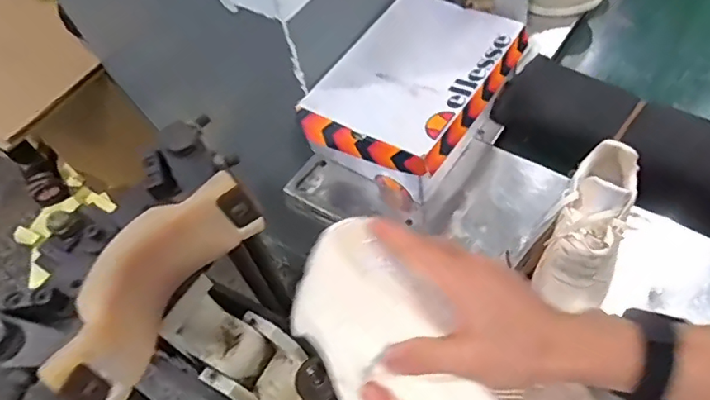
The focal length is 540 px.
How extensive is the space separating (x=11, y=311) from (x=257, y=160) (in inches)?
27.16

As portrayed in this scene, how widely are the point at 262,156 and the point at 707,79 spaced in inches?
32.84

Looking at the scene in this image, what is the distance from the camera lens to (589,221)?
624 mm

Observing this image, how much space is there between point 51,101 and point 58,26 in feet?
0.842

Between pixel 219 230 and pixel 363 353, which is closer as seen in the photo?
pixel 363 353

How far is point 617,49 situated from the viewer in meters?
0.991

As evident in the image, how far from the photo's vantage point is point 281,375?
656mm

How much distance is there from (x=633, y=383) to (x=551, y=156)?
0.586 m

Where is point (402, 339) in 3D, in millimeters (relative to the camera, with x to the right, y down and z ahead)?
(33, 96, 367)

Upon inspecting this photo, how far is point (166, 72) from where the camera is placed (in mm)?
1079

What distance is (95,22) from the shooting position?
3.581 feet

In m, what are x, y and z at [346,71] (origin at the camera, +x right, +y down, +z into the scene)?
(-0.011, -0.196, 0.843)

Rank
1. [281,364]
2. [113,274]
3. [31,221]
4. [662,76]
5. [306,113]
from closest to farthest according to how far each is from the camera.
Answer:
[113,274]
[281,364]
[306,113]
[662,76]
[31,221]

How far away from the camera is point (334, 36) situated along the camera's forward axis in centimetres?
83.0

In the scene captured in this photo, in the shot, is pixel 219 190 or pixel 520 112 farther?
pixel 520 112

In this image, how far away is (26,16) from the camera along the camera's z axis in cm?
136.7

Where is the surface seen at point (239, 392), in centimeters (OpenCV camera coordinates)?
(-13.1, 22.1, 62.8)

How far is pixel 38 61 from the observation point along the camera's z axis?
1260mm

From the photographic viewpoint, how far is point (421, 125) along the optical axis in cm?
74.3

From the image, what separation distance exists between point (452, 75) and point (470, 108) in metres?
0.061

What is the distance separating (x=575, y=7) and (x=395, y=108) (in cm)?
46.0

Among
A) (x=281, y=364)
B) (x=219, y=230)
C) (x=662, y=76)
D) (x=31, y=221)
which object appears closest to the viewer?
(x=219, y=230)

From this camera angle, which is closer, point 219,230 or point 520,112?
point 219,230
